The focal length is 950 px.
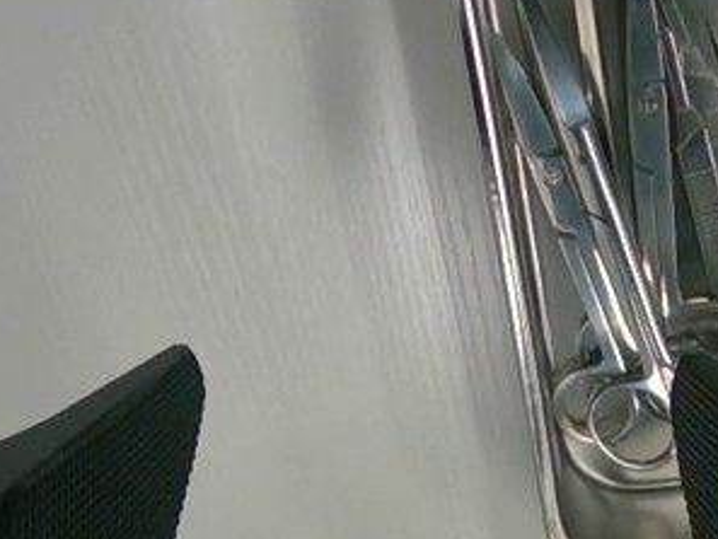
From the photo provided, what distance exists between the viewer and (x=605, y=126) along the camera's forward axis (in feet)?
0.867

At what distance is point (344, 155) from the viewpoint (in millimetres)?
282

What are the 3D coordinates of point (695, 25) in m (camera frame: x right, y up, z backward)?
(0.094, 0.068, -0.254)

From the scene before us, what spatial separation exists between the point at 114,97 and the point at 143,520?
0.185 metres

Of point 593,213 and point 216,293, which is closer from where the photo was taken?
point 593,213

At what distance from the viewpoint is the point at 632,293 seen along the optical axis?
0.276m

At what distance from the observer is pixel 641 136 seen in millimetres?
263

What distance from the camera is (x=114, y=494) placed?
0.114 metres

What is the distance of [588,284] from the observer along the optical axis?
27.9 centimetres

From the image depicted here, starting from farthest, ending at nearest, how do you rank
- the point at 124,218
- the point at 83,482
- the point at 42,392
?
the point at 42,392 → the point at 124,218 → the point at 83,482

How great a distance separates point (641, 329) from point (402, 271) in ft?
0.245

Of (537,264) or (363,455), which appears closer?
(537,264)

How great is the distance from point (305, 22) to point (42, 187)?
3.85 inches

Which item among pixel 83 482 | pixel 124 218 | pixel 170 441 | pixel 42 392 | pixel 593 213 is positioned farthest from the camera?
pixel 42 392

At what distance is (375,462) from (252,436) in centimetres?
4.2

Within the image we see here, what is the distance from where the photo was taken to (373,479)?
31.9 centimetres

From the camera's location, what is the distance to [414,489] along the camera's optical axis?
31.8 centimetres

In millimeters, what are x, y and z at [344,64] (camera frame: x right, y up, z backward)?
(-4, 60, -273)

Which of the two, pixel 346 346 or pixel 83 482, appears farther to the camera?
pixel 346 346

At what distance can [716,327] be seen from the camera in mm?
278

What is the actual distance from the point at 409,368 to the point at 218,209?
0.078 meters

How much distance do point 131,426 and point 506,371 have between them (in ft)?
0.635

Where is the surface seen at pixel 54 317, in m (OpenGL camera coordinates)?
(-0.098, -0.015, -0.314)
